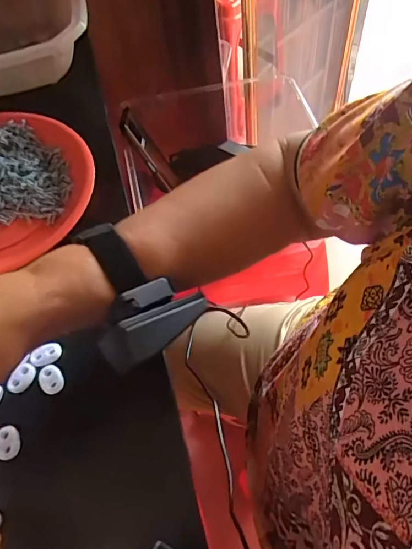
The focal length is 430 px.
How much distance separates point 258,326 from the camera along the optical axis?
59.0cm

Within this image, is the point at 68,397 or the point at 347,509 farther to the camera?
the point at 68,397

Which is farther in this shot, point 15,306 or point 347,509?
point 15,306

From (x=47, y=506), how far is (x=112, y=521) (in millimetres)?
51

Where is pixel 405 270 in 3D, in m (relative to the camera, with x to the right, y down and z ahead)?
(0.105, -0.002, 0.207)

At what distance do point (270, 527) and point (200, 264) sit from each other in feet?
0.817

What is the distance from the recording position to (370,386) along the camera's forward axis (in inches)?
8.34

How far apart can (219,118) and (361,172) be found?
667mm

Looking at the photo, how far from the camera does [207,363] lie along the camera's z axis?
24.54 inches

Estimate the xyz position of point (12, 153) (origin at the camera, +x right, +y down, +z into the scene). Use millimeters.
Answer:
(-182, -121, 463)

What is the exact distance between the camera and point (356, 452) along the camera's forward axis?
0.216m

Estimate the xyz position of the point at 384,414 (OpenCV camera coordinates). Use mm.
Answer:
(91, 70, 204)

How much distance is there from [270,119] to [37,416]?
88.9 cm

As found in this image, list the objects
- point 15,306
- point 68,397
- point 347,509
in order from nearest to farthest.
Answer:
point 347,509 → point 15,306 → point 68,397

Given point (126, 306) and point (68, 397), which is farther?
point (68, 397)

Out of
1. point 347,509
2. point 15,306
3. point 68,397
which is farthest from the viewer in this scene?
point 68,397

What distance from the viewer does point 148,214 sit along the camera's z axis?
0.992 feet

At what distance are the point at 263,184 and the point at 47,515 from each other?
30.0cm

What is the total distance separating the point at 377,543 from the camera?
0.197m

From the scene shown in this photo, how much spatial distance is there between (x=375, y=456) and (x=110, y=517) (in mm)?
251

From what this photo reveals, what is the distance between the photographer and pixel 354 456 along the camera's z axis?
21.8cm

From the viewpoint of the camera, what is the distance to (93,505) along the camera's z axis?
0.373 meters

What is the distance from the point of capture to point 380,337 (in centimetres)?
21.1
